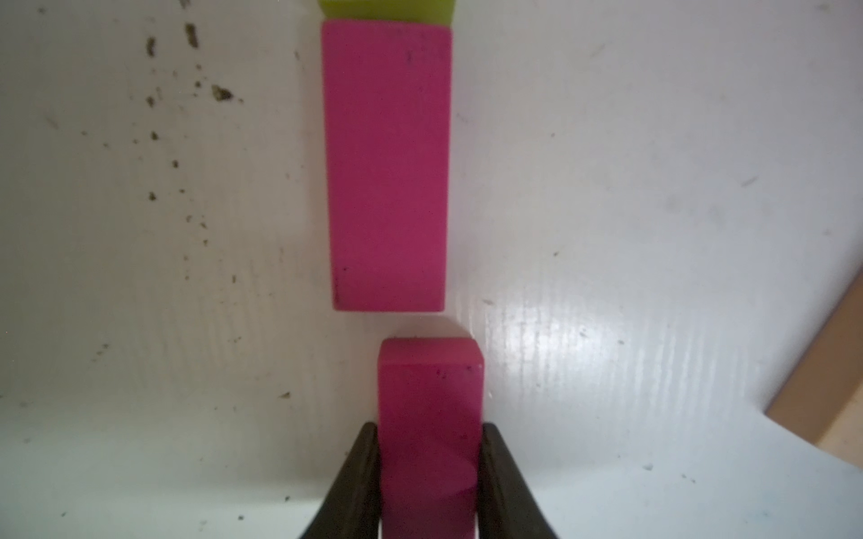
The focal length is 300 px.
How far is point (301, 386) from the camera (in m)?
0.093
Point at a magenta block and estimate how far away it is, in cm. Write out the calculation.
Location: (430, 387)
Endpoints: (377, 438), (481, 438)
Apparent size = 481 - 377 = 104 px
Real size ≈ 2.8 cm
Depth = focal length * real size / apparent size = 300 * 2.8 / 104 = 8.1 cm
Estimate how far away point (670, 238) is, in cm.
8.7
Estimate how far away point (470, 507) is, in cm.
8.5
